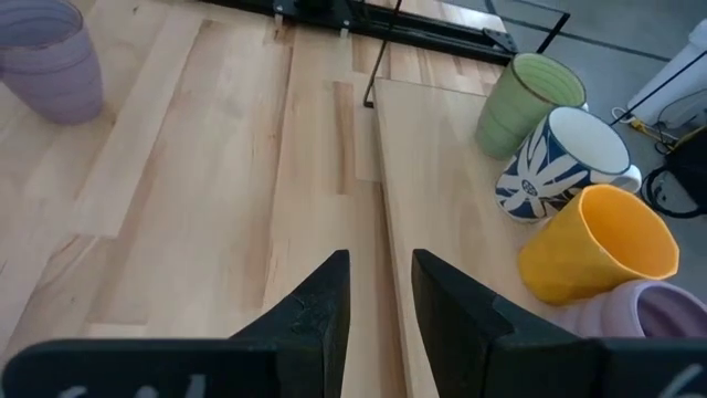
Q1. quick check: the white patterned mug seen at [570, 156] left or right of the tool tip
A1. right

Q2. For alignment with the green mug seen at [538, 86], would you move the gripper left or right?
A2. right

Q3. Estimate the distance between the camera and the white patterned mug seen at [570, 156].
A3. 0.317 m

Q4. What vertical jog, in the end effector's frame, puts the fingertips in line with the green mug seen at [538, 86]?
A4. 0.036 m up

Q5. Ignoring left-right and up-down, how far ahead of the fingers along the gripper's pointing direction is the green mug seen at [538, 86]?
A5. 0.312 m

